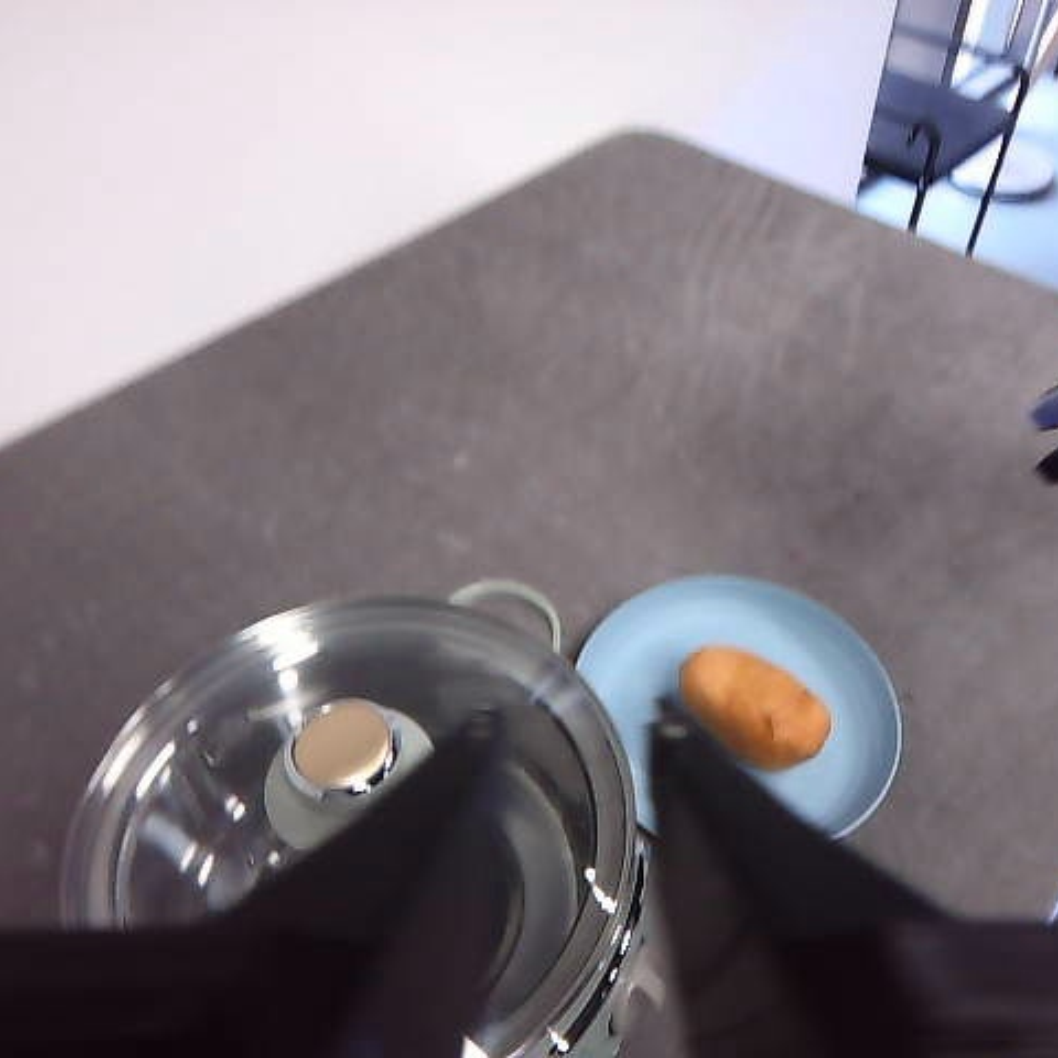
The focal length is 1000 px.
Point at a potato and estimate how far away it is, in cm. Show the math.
Position in the image: (763, 715)
Edges: (701, 651), (807, 757)
Apparent span = sqrt((807 - 701)^2 + (757 - 651)^2) = 150 px
Actual span: about 8.6 cm
Distance = focal length * actual span / apparent span = 1000 * 8.6 / 150 = 57.3 cm
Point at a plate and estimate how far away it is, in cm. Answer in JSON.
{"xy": [631, 660], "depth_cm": 65.7}
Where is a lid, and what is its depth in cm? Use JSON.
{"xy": [190, 799], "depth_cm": 46.9}
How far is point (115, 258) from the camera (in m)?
0.80
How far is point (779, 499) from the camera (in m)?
0.77
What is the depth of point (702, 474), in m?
0.79
